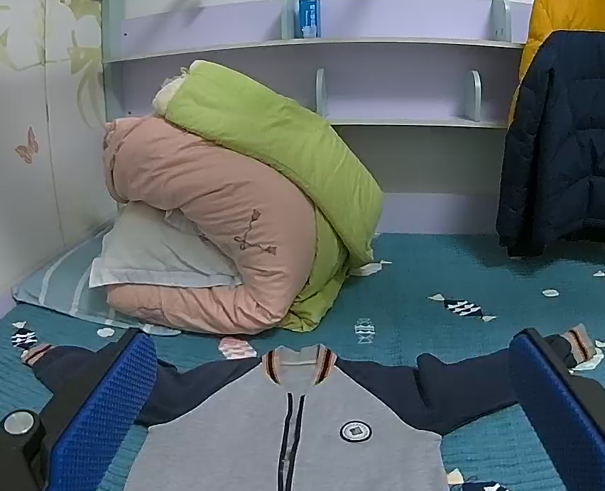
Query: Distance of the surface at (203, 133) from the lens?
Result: 0.920 m
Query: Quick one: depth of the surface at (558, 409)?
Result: 0.082 m
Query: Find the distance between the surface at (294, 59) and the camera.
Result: 1.253 m
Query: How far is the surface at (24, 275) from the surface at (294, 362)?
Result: 0.787 m
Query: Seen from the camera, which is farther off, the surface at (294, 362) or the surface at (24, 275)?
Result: the surface at (24, 275)
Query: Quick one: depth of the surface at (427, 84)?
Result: 1.225 m
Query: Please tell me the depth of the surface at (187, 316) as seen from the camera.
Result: 0.920 m
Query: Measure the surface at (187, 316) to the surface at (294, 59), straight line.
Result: 0.822 m
